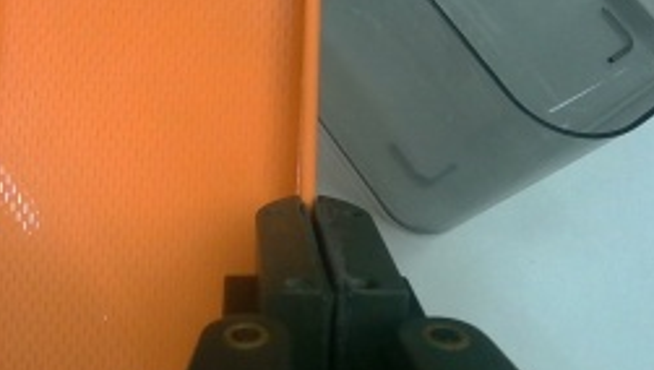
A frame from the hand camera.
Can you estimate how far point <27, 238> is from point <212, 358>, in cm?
5.2

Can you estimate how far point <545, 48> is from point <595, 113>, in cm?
3.6

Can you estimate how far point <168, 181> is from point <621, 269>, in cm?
20.6

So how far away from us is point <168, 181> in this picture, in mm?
98

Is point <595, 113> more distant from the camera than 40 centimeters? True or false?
false

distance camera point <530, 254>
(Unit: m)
0.234

